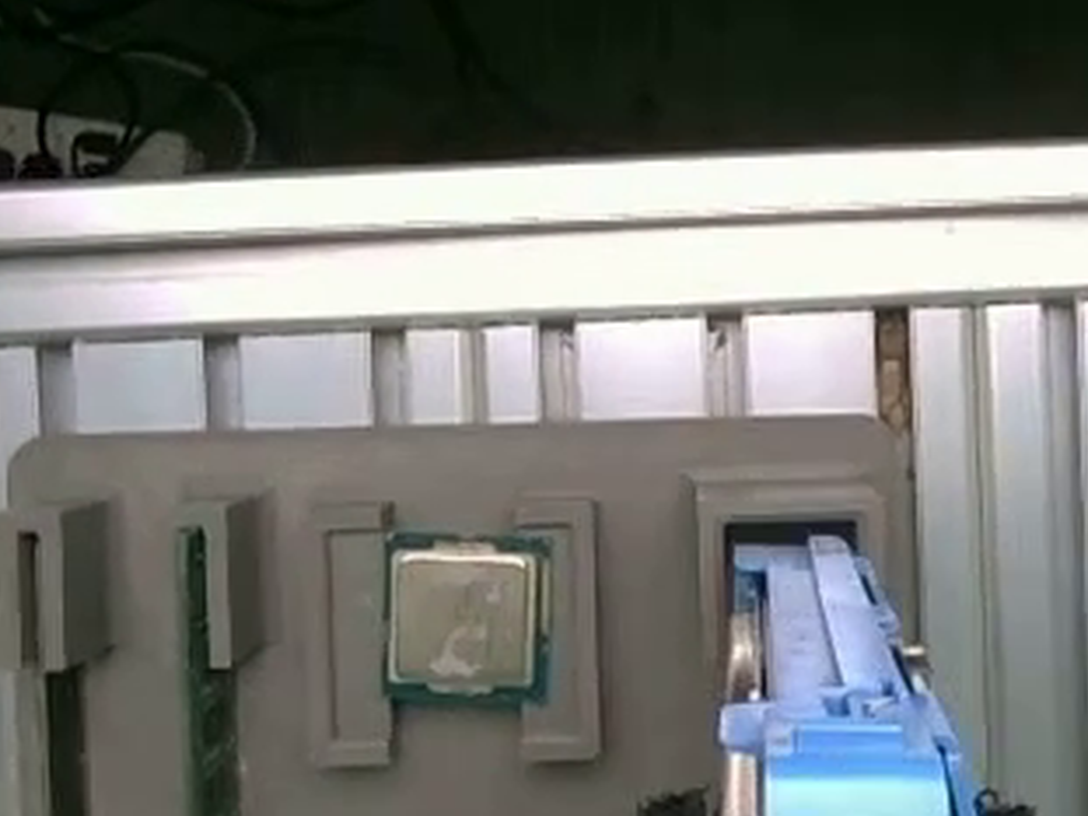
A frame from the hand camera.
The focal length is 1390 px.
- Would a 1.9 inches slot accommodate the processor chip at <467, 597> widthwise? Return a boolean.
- true
